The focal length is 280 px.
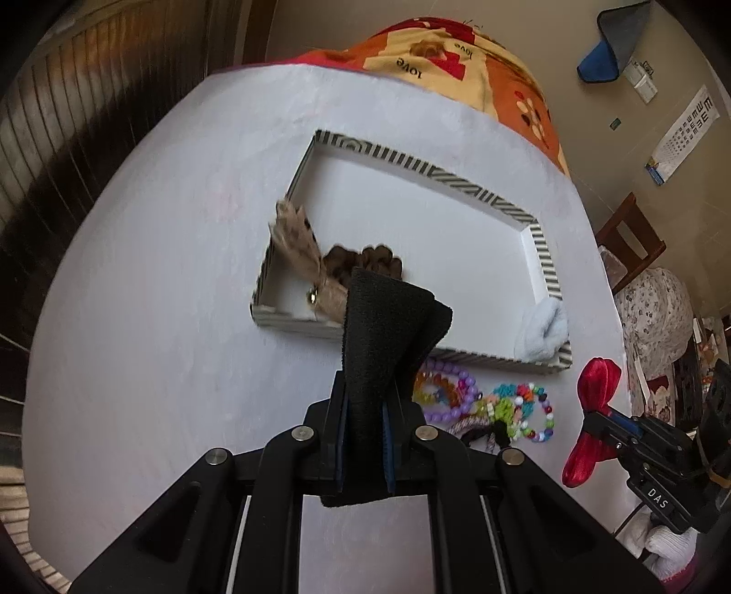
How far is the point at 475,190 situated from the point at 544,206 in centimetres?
21.2

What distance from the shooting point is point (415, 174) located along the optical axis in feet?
1.03

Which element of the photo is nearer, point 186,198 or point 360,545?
point 360,545

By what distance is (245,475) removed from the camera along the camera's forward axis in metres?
0.07

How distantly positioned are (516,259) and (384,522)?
34.5 centimetres

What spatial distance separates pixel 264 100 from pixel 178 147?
0.14 metres

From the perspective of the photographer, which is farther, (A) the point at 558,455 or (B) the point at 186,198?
(A) the point at 558,455

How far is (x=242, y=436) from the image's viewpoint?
0.548ft

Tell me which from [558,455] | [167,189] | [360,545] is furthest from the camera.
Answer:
[558,455]

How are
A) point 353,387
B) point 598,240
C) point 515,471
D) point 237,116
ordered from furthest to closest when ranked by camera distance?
point 598,240 > point 237,116 > point 353,387 > point 515,471

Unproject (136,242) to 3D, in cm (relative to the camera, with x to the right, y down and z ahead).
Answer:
(-20.9, -5.8, 18.7)

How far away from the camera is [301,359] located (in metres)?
0.20

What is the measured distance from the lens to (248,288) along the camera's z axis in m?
0.21

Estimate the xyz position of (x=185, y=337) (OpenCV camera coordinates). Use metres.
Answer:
(-0.135, 0.023, 0.179)

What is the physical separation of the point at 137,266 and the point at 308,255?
0.16 m

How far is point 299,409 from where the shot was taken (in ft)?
0.62

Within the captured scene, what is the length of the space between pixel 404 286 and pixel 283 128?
0.30 metres

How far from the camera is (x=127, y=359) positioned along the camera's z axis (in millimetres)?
154

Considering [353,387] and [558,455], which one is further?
[558,455]

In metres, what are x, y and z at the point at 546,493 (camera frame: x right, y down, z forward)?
(0.047, 0.049, 0.050)

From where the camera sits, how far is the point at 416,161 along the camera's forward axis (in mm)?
300

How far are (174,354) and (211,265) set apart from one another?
0.08 m

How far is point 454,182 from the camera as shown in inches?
12.52
